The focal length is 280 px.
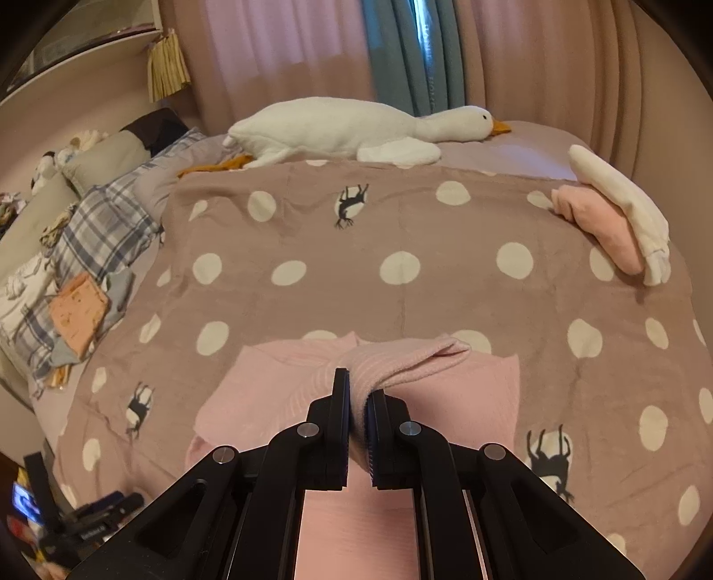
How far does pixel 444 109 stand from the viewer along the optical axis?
0.897 m

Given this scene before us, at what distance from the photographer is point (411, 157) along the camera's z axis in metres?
0.570

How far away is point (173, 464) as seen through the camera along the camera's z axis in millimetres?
273

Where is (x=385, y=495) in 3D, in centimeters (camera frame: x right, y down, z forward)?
(3.0, 19.1, 23.1)

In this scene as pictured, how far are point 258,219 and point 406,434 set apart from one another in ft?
1.882

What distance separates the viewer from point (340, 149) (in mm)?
593

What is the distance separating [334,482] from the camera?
0.209 ft

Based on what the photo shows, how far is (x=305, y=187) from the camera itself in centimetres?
55.0

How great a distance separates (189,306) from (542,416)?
0.618 meters

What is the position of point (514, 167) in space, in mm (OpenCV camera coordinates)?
(403, -353, 552)

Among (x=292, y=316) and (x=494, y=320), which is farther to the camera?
(x=292, y=316)

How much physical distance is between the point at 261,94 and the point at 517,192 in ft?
4.274

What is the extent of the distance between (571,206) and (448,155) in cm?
37.3

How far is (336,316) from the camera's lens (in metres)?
0.417

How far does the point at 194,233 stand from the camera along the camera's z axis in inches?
21.28

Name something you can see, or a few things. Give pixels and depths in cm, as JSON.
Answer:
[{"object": "spotted bedspread", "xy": [401, 223], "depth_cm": 47.9}]

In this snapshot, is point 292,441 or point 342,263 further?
point 342,263

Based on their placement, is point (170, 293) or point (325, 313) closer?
point (325, 313)
